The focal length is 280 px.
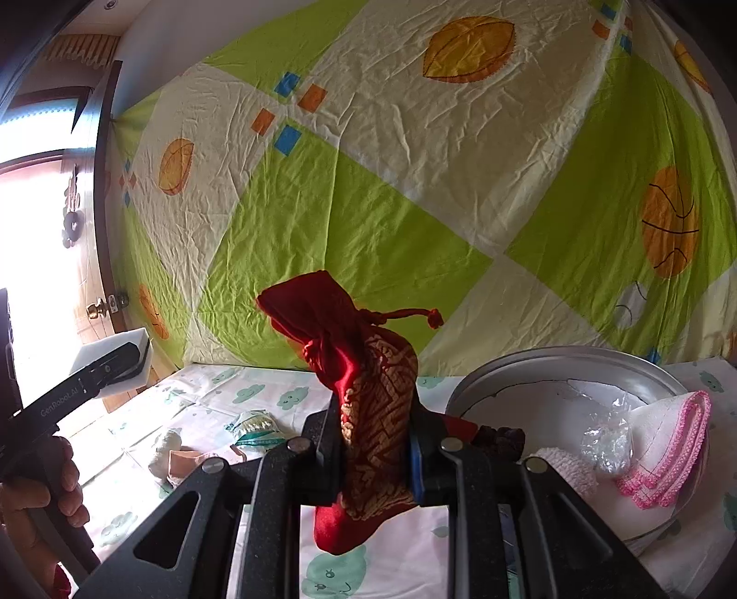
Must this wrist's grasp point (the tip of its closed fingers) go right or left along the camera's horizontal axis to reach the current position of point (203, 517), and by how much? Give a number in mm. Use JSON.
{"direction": "left", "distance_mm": 41}

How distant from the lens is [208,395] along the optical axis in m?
0.453

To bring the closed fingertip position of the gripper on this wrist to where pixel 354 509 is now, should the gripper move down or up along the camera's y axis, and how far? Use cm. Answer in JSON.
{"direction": "down", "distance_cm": 2.6}

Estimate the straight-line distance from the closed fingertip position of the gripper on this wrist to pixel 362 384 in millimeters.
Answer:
36

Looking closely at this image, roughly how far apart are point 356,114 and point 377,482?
385 mm

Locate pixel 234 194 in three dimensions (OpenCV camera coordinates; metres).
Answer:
(-0.224, -0.200, 0.391)

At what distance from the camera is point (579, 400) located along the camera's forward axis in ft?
0.887

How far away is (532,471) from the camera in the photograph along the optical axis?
6.2 centimetres

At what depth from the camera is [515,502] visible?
2.40 inches

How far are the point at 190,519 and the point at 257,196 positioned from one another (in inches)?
16.79

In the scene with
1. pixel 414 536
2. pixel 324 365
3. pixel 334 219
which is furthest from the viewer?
pixel 334 219

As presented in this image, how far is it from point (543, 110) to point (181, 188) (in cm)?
62.3

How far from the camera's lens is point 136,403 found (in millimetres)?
424

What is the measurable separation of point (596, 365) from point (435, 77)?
41.5 cm

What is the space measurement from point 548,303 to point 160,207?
75.6 cm

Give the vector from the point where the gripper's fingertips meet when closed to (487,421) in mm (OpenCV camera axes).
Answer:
(127, 78, 150)

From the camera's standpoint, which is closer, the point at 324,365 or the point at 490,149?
the point at 324,365

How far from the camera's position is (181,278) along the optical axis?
1.638 ft

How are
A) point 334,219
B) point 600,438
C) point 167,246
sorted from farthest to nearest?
point 167,246, point 334,219, point 600,438

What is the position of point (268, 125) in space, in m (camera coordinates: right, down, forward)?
(-0.157, -0.292, 0.336)

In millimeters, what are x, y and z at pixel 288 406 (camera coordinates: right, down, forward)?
(-127, 135, 402)

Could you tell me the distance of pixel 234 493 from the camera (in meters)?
0.063

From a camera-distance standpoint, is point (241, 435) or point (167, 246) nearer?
point (241, 435)

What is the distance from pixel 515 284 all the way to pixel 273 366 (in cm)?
43.6

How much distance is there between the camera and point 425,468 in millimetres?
71

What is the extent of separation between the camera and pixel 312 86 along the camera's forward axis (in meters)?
0.298

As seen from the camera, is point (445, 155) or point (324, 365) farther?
point (445, 155)
